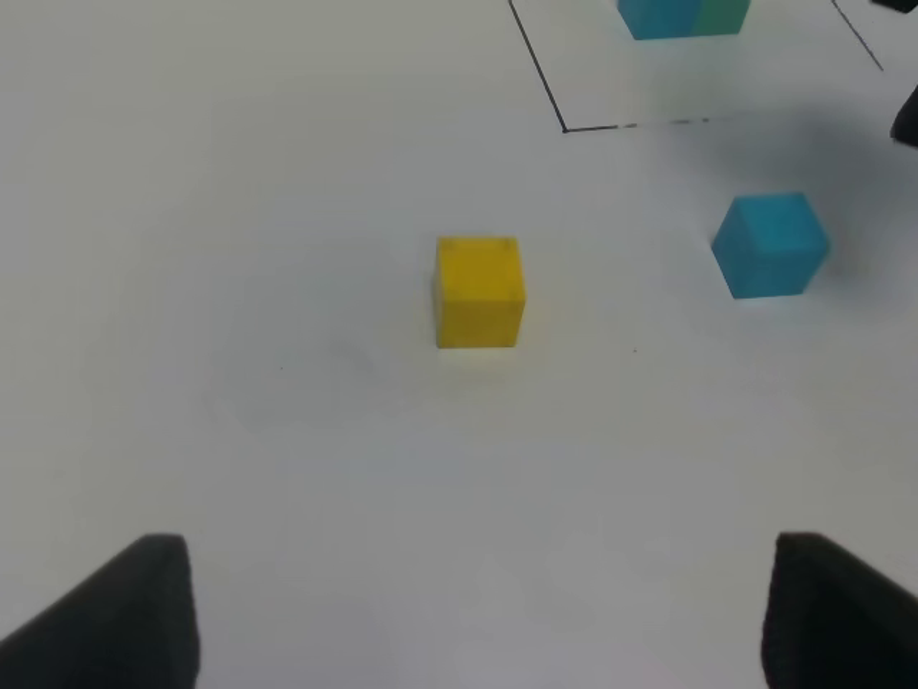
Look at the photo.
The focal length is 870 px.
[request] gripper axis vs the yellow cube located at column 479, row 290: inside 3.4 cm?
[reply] no
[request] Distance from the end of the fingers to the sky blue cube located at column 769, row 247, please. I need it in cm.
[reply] 36.7 cm
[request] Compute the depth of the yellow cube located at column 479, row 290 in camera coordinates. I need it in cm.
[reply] 41.2 cm
